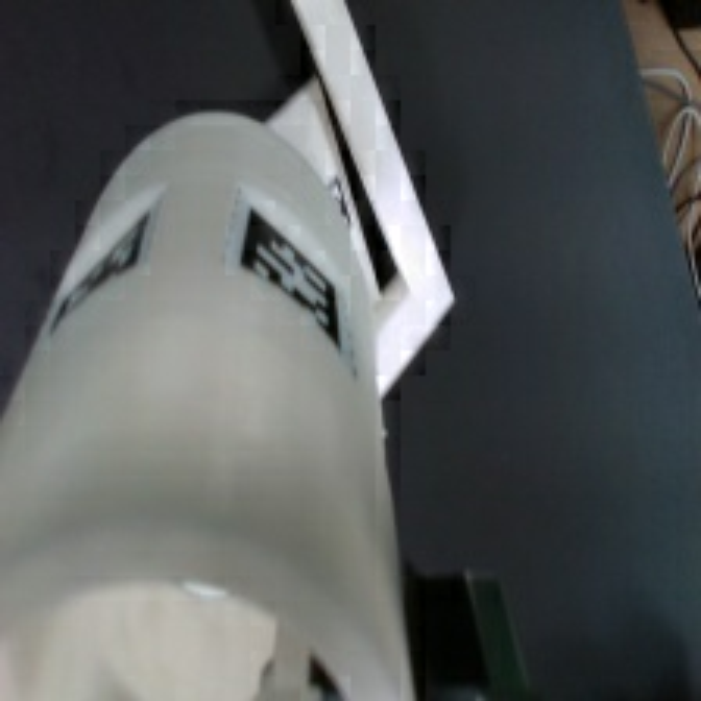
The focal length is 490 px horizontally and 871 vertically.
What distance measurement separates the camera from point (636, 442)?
369 millimetres

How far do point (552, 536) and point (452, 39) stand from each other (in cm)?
21.6

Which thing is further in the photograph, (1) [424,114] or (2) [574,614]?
(2) [574,614]

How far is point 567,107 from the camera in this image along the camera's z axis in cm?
32.1

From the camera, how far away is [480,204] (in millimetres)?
322

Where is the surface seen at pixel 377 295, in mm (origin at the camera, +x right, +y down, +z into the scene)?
(14, -18, 311)

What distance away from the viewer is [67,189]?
280 millimetres

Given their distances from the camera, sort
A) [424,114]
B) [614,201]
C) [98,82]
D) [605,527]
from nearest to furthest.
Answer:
[98,82], [424,114], [614,201], [605,527]

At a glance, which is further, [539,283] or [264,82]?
[539,283]

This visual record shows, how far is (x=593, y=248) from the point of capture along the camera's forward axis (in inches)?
13.35

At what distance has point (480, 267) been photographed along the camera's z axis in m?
0.328

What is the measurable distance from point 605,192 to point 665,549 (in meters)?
0.174

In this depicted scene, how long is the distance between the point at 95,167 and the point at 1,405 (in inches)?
3.90

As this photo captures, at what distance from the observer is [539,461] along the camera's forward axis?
0.358 m

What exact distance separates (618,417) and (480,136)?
6.34 inches

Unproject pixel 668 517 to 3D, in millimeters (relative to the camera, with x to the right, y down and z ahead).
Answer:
(242, 75, 384)

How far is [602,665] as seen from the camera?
398 mm

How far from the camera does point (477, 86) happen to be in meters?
0.310

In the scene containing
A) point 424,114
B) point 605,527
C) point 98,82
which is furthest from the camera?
point 605,527

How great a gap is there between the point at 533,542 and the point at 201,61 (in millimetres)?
293

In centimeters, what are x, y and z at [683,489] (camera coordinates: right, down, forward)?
(25.4, 6.3, 38.2)

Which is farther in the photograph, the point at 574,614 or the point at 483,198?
the point at 574,614

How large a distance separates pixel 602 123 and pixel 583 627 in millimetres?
216
